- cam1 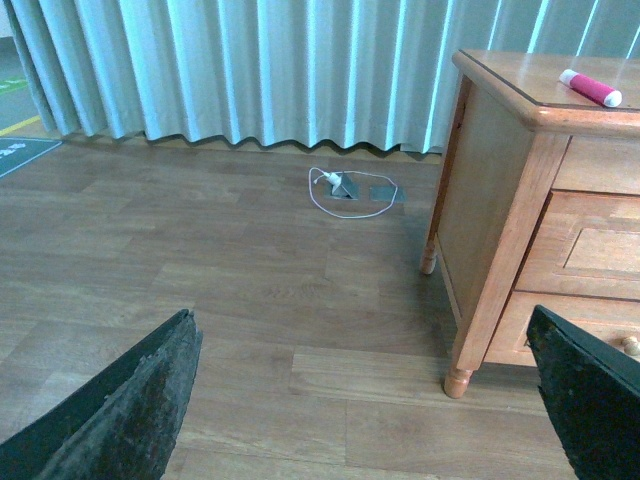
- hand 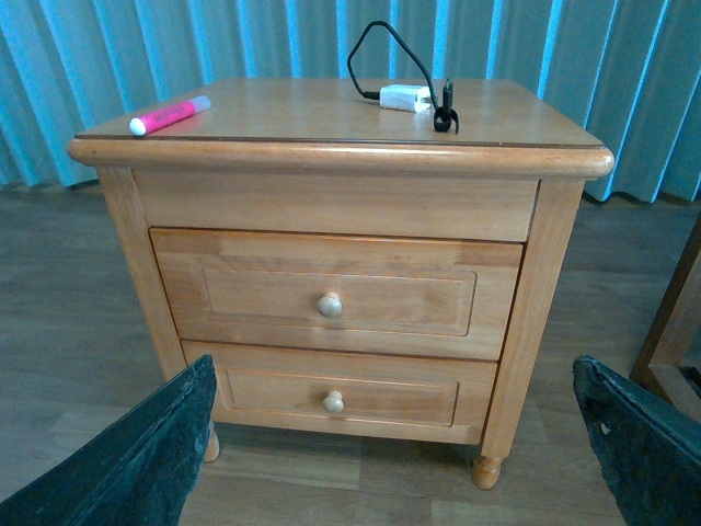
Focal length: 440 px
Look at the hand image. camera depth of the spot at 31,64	146.0 cm
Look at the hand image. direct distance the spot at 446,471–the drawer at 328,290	37.8 cm
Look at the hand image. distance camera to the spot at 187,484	8.5 cm
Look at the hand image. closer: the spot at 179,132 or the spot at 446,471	the spot at 179,132
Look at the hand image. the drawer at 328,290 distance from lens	45.7 cm
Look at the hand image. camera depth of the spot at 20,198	162.9 cm
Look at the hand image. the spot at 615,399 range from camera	8.5 cm
